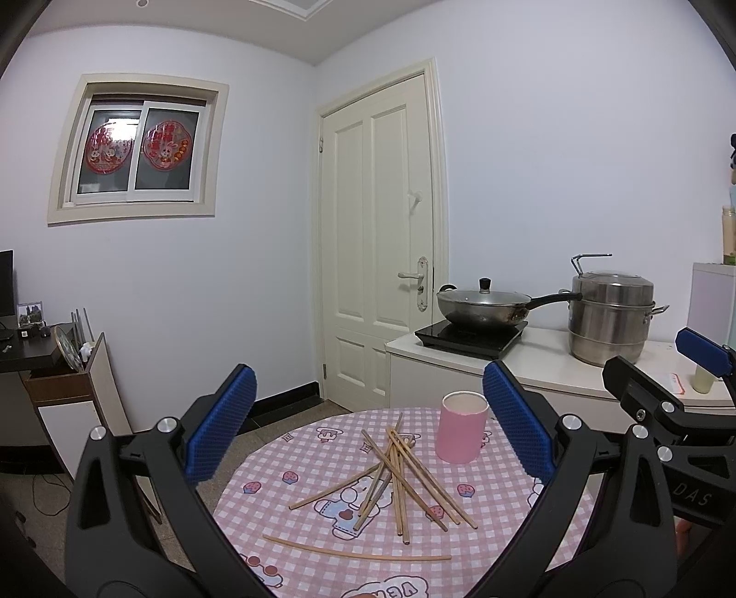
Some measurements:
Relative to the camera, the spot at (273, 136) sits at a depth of 5.3 feet.
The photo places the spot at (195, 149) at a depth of 4.4 feet.
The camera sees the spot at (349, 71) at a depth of 5.1 feet.
